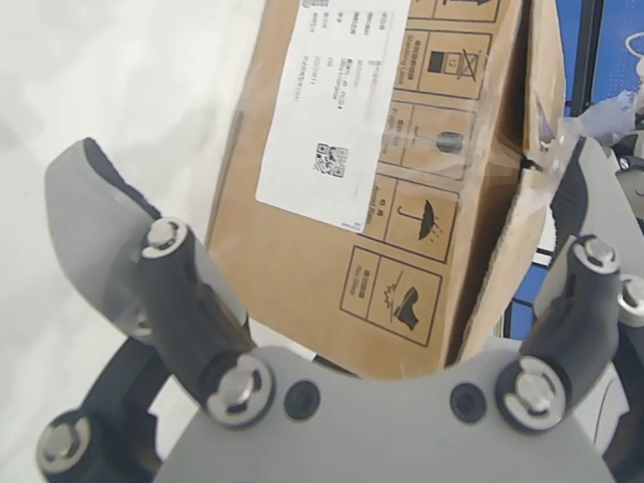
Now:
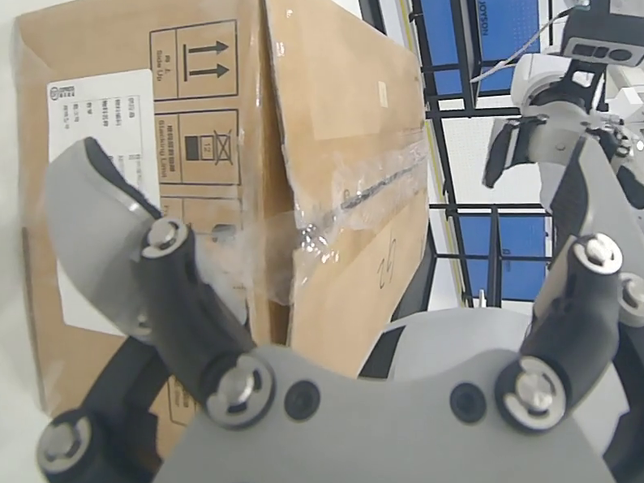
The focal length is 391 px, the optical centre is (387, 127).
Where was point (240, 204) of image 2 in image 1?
[474, 117]
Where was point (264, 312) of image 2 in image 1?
[472, 216]
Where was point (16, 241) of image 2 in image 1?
[230, 120]
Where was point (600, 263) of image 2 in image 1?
on the gripper
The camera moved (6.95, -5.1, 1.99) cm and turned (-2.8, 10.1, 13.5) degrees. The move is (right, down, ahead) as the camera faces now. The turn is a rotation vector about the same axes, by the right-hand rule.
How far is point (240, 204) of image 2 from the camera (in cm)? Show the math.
In image 1: (474, 117)
Lens distortion: small
Corrected for the turn = (474, 117) rotated by (2.8, -10.1, -13.5) degrees = (398, 87)
Parallax in x = 398 - 240 = 158 px
Pixels from centre = 398 - 387 = 11 px
Depth = (focal length * move right - pixels from centre * move ahead) / parallax = (391 * 6.95 - 11 * 1.99) / 158 = (2717.45 - 21.89) / 158 = 2695.56 / 158 = 17.1 cm
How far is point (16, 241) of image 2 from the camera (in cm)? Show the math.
In image 1: (230, 120)
Lens distortion: too large to triangulate
Estimated depth ~ 20.2 cm
